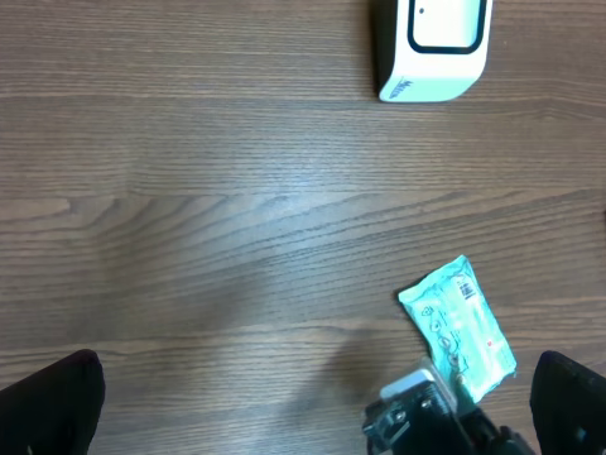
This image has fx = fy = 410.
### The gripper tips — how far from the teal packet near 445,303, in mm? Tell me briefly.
The gap between the jaw tips and the teal packet near 445,303 is about 343 millimeters.

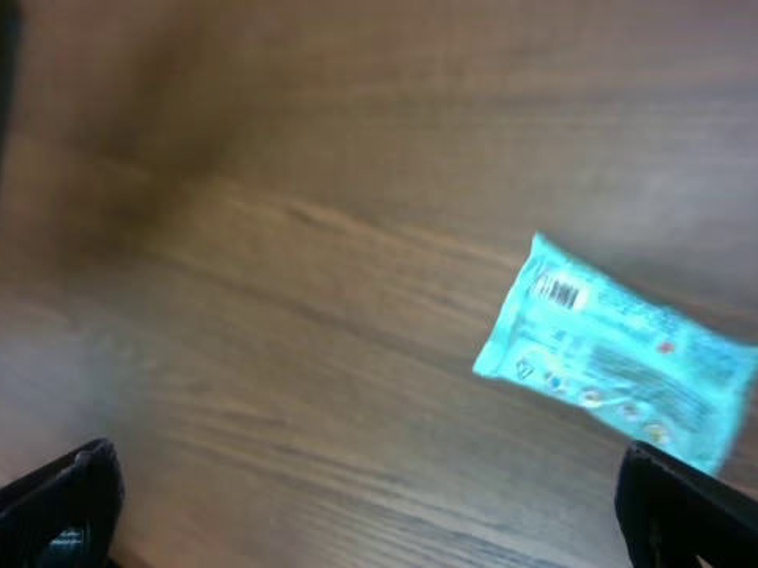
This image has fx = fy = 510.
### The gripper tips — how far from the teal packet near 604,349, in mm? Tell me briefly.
The gap between the jaw tips and the teal packet near 604,349 is about 210 millimeters.

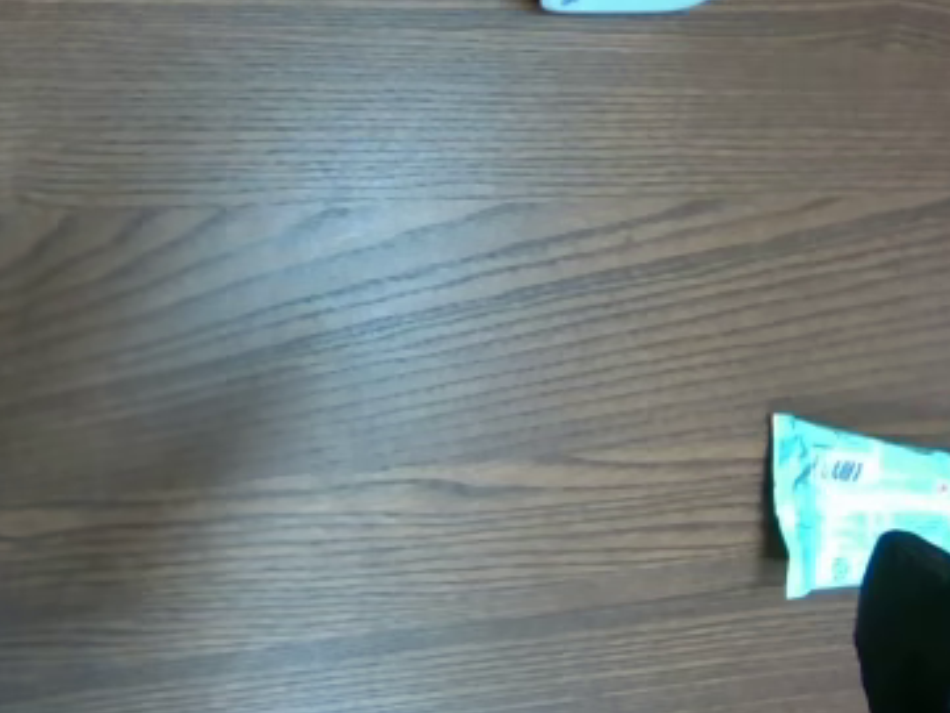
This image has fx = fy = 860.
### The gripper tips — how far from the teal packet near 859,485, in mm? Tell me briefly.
The gap between the jaw tips and the teal packet near 859,485 is about 390 millimeters.

